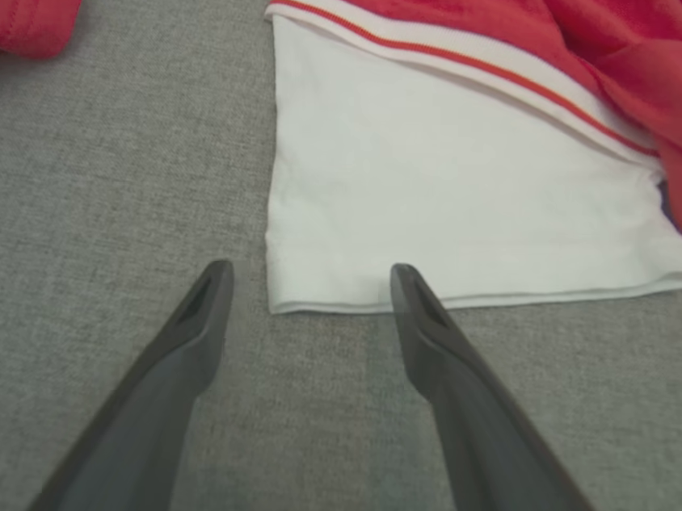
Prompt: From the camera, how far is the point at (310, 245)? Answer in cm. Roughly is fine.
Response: Roughly 11 cm

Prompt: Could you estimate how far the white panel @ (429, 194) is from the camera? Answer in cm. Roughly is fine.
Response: Roughly 13 cm

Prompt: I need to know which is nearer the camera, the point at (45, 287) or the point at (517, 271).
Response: The point at (45, 287)

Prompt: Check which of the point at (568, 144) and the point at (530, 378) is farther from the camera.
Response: The point at (568, 144)

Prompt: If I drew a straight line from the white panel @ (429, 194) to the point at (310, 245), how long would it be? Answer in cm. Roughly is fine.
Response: Roughly 4 cm

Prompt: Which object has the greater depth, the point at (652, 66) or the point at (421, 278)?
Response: The point at (652, 66)

